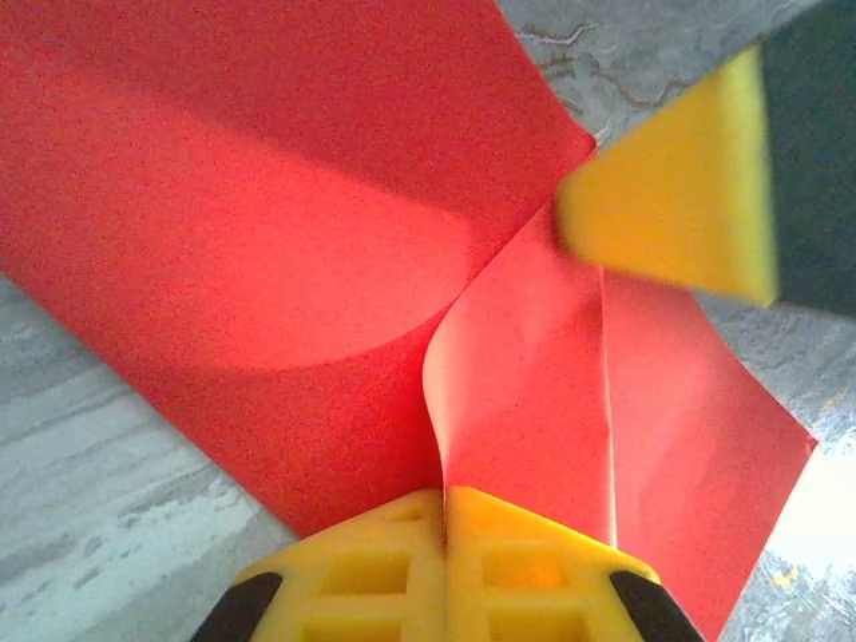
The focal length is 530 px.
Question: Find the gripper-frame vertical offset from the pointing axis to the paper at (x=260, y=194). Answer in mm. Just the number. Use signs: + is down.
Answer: -54

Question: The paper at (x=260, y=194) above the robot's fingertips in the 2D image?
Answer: yes

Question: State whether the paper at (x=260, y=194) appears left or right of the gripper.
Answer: left

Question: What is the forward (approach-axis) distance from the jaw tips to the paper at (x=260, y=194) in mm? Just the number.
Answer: 16

